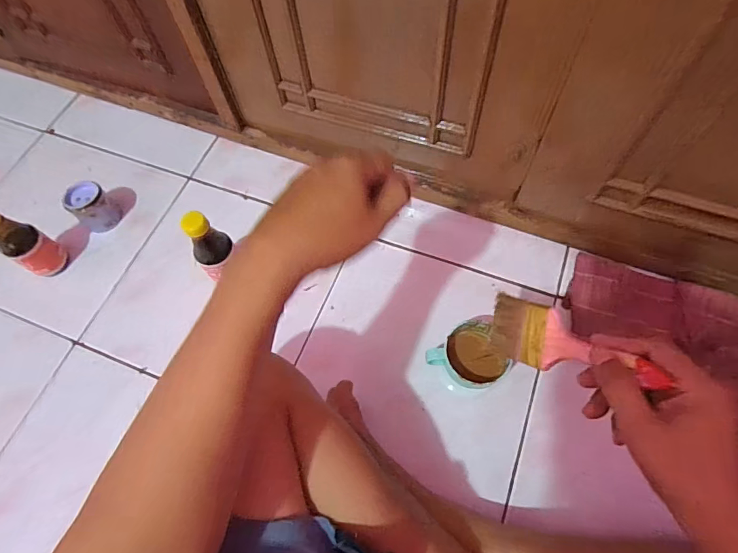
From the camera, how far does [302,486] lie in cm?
37.3

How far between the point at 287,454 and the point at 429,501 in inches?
7.36

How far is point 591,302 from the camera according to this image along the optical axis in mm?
603

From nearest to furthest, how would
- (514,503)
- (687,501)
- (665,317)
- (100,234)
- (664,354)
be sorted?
(687,501) < (664,354) < (514,503) < (665,317) < (100,234)

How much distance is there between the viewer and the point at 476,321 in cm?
55.7

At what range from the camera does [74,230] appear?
69.6cm

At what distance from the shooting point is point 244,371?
0.885 ft

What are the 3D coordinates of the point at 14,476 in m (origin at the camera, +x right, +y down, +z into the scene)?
(-0.472, 0.266, 0.594)

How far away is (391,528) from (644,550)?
0.224 m

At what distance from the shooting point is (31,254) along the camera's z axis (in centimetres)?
64.1

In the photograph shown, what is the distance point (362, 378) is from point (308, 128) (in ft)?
1.266

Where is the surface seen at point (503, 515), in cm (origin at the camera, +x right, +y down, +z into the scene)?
(15.4, 27.4, 51.3)

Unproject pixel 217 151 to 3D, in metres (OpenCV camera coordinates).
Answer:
(-0.261, -0.216, 0.771)

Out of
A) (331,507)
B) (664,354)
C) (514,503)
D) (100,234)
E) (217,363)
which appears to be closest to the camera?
(217,363)

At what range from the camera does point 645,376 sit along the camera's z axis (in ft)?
1.035

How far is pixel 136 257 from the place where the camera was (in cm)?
69.3

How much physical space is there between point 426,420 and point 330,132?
0.440 meters

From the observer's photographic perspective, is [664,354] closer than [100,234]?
Yes

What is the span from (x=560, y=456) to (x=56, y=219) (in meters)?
0.887

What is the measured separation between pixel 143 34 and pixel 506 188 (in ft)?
1.903

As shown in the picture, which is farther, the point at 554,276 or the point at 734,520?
the point at 554,276

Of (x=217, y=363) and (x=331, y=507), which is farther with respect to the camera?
(x=331, y=507)

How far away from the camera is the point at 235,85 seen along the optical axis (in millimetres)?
670
